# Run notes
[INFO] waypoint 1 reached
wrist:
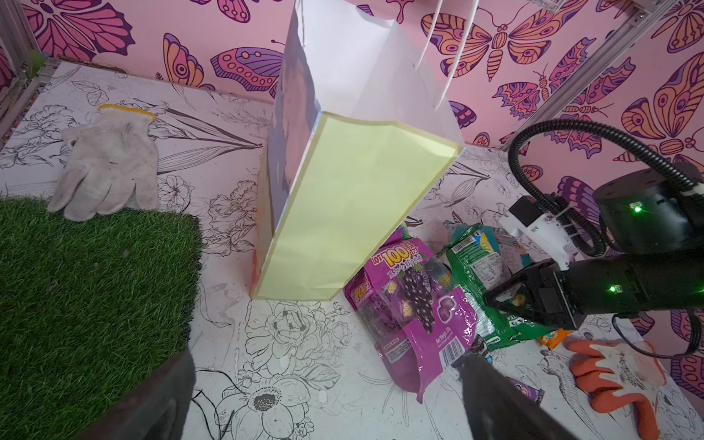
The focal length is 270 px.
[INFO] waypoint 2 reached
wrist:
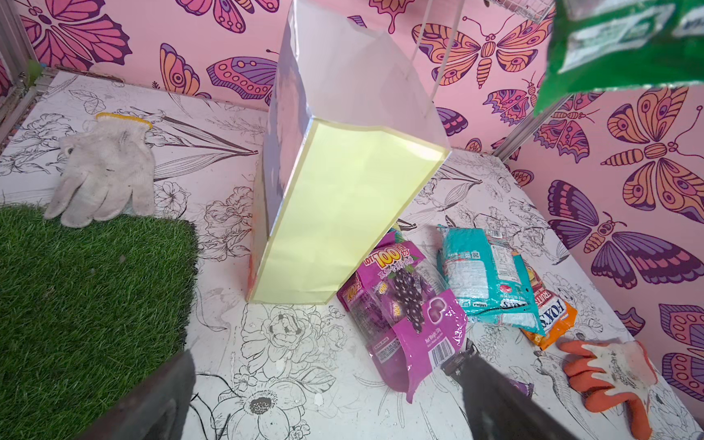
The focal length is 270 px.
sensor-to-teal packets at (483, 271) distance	47.6 cm
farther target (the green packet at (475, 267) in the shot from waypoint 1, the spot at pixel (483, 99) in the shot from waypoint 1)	the spot at pixel (483, 99) in the shot from waypoint 1
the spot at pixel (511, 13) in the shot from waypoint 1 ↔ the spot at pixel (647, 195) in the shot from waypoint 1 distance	54.6 cm
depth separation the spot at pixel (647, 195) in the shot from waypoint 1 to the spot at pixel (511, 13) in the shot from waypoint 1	36.1 cm
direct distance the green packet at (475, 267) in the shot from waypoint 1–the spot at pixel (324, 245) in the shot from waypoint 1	27.1 cm
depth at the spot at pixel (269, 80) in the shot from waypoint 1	58.0 cm
